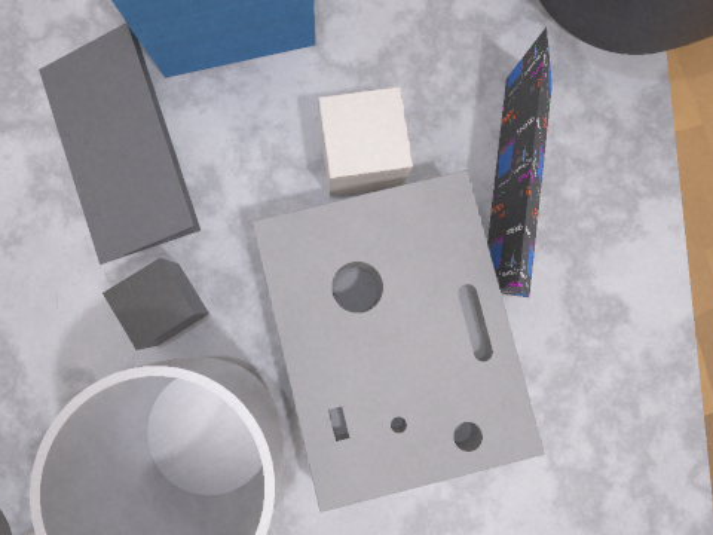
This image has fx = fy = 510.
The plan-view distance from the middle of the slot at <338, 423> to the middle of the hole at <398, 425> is 0.031 m.
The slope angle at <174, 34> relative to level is 90°.
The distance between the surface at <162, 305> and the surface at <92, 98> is 0.139 m.
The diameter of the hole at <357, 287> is 0.027 m.
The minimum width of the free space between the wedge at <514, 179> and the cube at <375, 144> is 0.057 m.
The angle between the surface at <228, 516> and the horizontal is 84°.
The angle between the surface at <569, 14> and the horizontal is 75°.
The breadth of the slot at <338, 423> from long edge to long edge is 0.007 m.
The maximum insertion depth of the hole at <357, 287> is 0.036 m.
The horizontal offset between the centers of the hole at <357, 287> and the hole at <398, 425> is 0.074 m.
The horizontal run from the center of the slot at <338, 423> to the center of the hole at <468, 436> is 0.067 m.
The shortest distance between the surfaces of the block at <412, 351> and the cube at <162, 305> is 0.041 m.
